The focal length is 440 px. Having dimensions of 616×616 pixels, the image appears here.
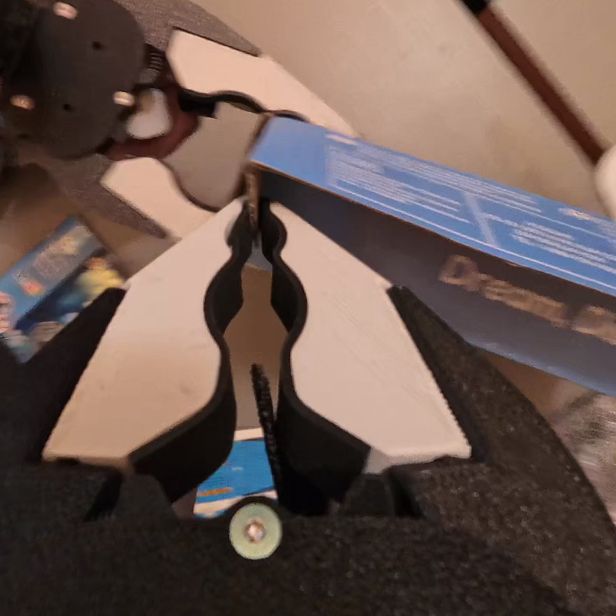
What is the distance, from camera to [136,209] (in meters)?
0.200

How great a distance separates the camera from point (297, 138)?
0.141m

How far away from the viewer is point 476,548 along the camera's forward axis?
5.7cm

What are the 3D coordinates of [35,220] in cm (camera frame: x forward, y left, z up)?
(36.4, 24.6, 8.0)

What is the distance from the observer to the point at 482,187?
0.518ft

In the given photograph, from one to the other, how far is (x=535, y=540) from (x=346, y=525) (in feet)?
0.078

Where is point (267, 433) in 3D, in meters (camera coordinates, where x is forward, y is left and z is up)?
(0.412, 0.040, -0.107)

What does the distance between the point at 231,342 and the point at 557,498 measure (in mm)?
357

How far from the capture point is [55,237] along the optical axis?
1.200 ft

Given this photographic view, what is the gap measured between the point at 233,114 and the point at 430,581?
1.239 feet

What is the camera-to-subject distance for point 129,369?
7.5cm

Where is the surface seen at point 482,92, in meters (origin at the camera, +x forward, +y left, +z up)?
(0.382, -0.149, 0.191)

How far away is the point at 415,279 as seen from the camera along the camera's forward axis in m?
0.151

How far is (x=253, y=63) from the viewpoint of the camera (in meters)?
0.193

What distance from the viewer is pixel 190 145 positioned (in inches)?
14.41
